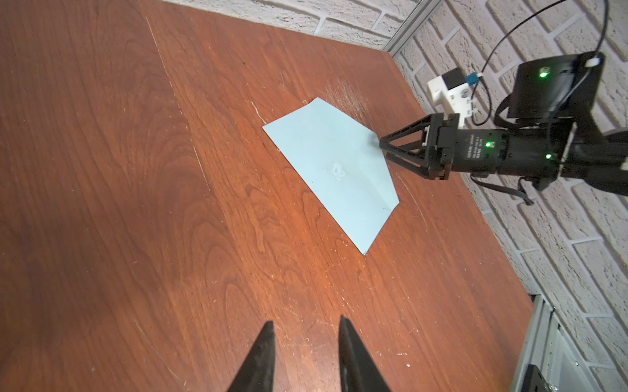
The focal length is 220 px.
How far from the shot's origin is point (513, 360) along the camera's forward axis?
1.332 ft

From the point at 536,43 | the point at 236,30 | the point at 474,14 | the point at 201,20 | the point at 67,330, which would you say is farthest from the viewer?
the point at 474,14

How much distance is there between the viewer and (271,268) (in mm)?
241

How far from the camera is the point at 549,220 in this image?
50.2cm

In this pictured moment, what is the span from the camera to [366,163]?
38.9 centimetres

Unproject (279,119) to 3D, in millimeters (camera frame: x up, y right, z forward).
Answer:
(116, -43, 324)

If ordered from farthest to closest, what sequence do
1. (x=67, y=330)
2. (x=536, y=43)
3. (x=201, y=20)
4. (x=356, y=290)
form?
(x=536, y=43), (x=201, y=20), (x=356, y=290), (x=67, y=330)

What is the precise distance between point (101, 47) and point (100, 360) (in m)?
0.282

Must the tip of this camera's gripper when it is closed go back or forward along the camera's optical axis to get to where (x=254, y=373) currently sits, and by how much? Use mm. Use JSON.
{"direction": "back", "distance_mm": 27}

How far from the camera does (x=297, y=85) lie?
0.375 meters

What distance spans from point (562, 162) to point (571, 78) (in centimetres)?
8.3

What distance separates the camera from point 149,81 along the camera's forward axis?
24.8 cm

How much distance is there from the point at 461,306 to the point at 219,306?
39.8cm

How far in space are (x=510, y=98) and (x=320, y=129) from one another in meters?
0.249

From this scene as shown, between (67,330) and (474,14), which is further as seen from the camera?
(474,14)

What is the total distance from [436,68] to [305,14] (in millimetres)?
381

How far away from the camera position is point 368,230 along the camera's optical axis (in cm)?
33.4

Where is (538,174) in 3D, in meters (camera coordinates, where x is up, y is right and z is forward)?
(0.035, 0.286, 0.274)

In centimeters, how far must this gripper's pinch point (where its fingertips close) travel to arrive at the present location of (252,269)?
14.9

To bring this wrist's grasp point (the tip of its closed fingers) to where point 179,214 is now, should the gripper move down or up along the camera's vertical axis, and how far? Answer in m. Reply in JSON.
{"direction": "up", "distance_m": 0.042}

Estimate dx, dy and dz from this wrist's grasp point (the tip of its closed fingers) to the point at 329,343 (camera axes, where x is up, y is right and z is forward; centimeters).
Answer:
(-9.2, 2.5, 14.9)

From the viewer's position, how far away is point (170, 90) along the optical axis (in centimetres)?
25.7

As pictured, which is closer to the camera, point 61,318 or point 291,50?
point 61,318

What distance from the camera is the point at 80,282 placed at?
16.6cm

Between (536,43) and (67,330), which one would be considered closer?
(67,330)

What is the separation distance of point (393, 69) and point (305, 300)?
0.612m

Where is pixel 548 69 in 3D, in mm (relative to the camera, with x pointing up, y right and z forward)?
(136, 258, 237)
